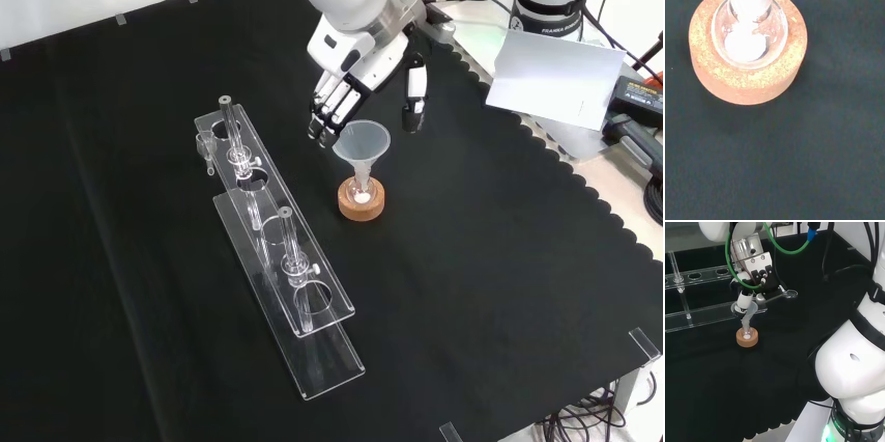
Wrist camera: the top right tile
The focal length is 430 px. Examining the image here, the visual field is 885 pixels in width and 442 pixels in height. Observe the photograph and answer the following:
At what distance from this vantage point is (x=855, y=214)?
0.918 ft

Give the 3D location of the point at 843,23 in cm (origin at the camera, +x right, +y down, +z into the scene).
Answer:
(5.0, -6.4, 32.5)

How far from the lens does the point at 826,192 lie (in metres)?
0.282

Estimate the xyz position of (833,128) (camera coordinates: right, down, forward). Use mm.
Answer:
(40, 12, 297)

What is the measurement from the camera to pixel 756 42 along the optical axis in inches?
10.69

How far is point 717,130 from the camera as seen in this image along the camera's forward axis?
0.937 ft

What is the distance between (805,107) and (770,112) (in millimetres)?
24

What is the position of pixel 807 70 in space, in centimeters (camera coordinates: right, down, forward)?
(2.3, -2.8, 30.8)

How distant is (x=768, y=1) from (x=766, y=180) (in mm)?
115

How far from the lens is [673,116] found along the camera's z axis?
0.285 metres

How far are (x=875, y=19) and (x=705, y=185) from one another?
0.577ft

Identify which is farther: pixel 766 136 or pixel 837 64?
pixel 837 64

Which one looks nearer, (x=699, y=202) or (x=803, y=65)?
(x=699, y=202)

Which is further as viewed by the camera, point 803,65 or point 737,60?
point 803,65

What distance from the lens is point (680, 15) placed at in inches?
12.20

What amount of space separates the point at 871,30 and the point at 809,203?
13.7cm

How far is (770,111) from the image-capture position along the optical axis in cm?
29.5

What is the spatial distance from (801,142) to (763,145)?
26mm

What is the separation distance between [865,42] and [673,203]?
0.586 feet

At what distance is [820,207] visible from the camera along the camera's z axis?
10.95 inches

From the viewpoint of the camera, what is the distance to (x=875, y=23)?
32.8 cm
